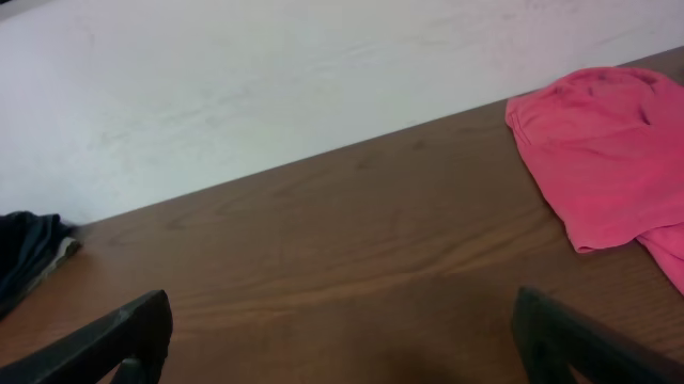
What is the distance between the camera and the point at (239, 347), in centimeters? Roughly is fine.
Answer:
about 31 cm
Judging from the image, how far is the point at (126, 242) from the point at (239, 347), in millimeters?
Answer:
about 355 mm
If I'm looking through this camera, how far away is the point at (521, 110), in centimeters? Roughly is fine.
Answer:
about 49 cm
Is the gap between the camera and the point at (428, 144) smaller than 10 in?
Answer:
no
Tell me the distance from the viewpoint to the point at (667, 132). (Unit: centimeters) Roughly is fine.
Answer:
about 35 cm
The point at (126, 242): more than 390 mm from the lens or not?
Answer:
yes
